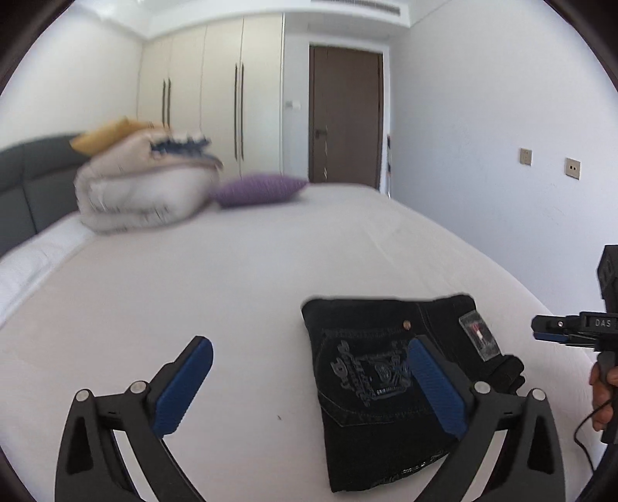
**Question:** Compute the depth of the brown door @ (x=347, y=115) in camera coordinates.
a) 228.9cm
b) 436.0cm
**Answer:** a)

**Question:** Compute the depth of point (x=471, y=110) in camera coordinates.
a) 107.6cm
b) 50.4cm
**Answer:** a)

**Question:** Compute the depth of the purple cushion @ (x=258, y=189) in camera coordinates.
a) 48.7cm
b) 24.8cm
c) 95.5cm
**Answer:** c)

**Question:** Compute the depth of point (x=226, y=133) in camera coordinates.
a) 187.9cm
b) 101.0cm
**Answer:** a)

**Question:** Compute the depth of the rolled white duvet @ (x=139, y=192) in camera coordinates.
a) 315.0cm
b) 655.9cm
c) 72.7cm
d) 151.3cm
**Answer:** c)

**Question:** Compute the depth of the white bed @ (x=231, y=278) in camera coordinates.
a) 4.3cm
b) 9.4cm
c) 20.6cm
d) 45.2cm
**Answer:** d)

**Question:** Pick the farther one: point (x=253, y=268) or point (x=359, y=71).
a) point (x=253, y=268)
b) point (x=359, y=71)
**Answer:** b)

